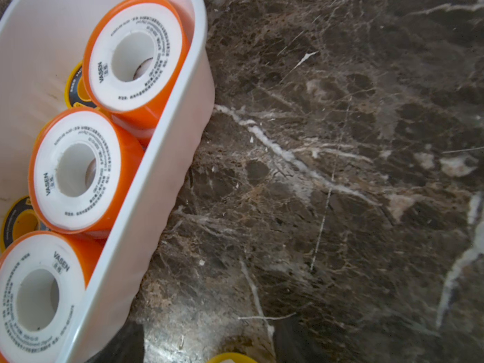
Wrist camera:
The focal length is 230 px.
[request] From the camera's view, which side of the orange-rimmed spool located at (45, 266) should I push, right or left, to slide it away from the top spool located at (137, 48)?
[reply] right
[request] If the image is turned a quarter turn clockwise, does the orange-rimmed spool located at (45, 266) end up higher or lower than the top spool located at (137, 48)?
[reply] higher
